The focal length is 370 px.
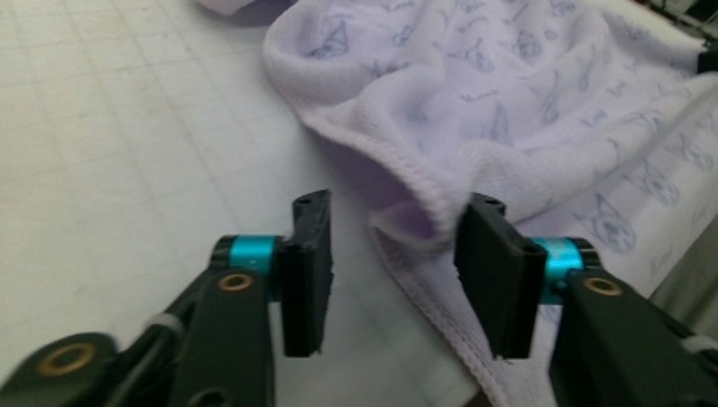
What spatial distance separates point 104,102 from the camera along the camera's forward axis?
5.42 inches

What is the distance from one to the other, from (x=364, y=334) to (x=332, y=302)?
13 millimetres

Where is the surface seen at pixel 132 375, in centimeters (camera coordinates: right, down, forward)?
(-3.3, 2.5, 5.3)

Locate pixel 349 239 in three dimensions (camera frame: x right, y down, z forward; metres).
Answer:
(-0.003, 0.012, 0.122)

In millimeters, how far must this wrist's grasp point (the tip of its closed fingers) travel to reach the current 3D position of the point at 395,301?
23

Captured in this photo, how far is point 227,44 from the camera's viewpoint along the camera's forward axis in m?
0.18

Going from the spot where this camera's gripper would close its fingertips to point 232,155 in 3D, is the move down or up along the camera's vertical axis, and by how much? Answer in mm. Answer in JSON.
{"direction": "up", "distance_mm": 25}

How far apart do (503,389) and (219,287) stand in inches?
3.24

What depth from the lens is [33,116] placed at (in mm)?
127

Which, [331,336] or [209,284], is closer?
[209,284]

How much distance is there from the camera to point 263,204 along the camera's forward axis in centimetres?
12.6

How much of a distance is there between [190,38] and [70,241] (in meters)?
0.12

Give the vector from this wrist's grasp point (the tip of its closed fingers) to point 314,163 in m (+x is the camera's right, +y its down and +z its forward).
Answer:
(-0.027, -0.023, 0.029)

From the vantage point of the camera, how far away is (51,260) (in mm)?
99

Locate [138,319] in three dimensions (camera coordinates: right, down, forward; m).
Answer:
(-0.057, 0.030, 0.095)

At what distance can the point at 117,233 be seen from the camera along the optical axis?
0.353 ft

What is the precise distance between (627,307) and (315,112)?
116mm

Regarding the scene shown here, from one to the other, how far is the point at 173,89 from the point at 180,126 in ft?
0.08

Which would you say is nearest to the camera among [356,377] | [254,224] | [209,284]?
[209,284]

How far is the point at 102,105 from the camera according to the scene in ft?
0.45

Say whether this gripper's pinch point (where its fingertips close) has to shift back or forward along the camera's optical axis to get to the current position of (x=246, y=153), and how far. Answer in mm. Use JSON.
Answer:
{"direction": "forward", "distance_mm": 24}

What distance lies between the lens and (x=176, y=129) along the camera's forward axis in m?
0.14

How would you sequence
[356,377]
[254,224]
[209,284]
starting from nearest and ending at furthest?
[209,284] → [356,377] → [254,224]

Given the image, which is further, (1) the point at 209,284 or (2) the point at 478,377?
(2) the point at 478,377

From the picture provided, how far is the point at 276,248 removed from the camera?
0.07 meters

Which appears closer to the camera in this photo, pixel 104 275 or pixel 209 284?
pixel 209 284

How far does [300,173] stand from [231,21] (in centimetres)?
11.1
